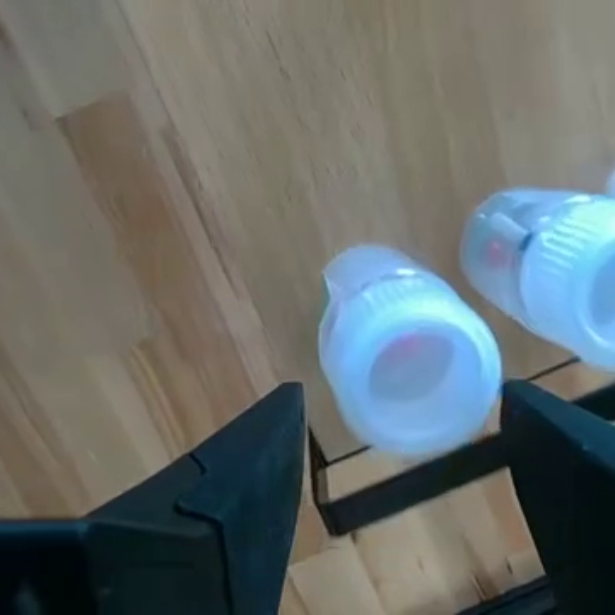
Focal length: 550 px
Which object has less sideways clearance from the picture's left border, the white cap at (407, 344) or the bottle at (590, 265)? the white cap
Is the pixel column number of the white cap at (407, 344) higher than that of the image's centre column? yes
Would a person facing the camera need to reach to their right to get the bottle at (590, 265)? no
